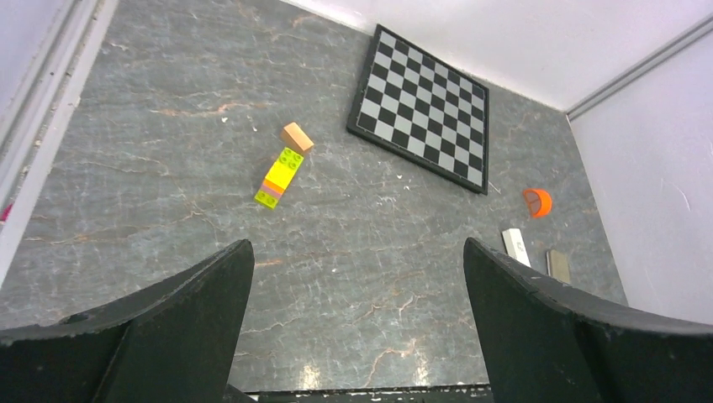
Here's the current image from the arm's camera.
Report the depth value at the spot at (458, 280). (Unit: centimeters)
63.6 centimeters
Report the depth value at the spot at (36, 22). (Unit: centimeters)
48.5 centimeters
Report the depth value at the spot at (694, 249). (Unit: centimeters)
76.9 centimeters
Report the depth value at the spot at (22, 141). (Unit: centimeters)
43.4 centimeters
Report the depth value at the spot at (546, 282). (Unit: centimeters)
9.8 centimeters
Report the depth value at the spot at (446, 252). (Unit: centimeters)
65.0 centimeters
